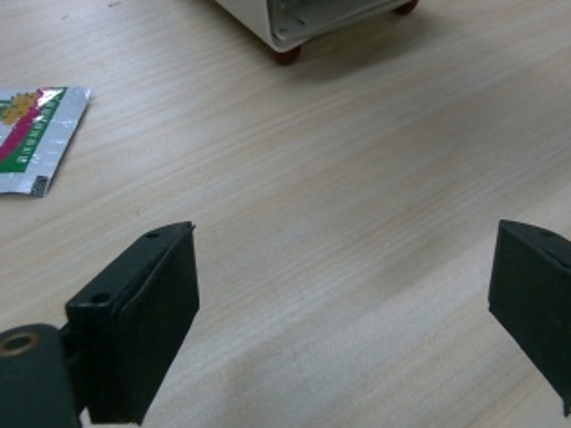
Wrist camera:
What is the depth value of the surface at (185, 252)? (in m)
0.091 m.
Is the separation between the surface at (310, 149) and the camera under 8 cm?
Nope.
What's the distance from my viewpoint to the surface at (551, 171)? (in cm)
16.7 cm.
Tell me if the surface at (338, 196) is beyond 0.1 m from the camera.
Yep.
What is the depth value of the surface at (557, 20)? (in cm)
23.8 cm.
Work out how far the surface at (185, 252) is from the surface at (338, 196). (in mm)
89 mm.
